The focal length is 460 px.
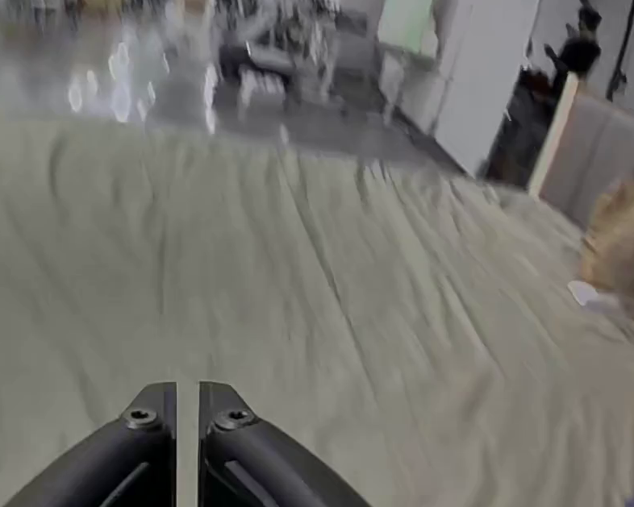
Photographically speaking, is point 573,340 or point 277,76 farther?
point 277,76

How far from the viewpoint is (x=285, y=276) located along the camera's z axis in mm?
592

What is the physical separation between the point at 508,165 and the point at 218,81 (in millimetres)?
2696

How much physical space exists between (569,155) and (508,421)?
101.8cm

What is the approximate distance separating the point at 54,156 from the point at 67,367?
1.562 feet

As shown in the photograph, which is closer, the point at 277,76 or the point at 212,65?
the point at 277,76

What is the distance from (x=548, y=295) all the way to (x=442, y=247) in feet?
0.729

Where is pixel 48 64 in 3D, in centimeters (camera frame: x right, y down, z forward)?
(-222.5, -160.5, 318.3)

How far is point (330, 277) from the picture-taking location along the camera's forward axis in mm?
622

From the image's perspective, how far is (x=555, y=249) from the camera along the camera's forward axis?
3.263 ft

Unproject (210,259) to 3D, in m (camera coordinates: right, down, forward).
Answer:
(-0.133, 0.008, 0.570)

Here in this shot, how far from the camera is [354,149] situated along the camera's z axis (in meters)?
3.088

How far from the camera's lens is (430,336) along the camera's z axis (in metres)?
0.581

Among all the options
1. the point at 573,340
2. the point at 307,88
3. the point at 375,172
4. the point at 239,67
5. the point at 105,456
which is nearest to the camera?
the point at 105,456

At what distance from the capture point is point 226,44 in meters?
3.793

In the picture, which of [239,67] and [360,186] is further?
[239,67]

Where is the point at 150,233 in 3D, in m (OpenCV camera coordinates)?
(-0.216, -0.024, 0.572)

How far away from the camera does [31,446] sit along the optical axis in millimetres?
274

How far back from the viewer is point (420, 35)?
368.2 cm

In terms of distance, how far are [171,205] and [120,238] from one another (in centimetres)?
13.0

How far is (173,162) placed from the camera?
2.599 feet

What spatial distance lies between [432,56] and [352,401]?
384.1cm

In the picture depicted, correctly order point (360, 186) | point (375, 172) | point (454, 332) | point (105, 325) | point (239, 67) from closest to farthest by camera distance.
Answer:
point (105, 325) < point (454, 332) < point (360, 186) < point (375, 172) < point (239, 67)
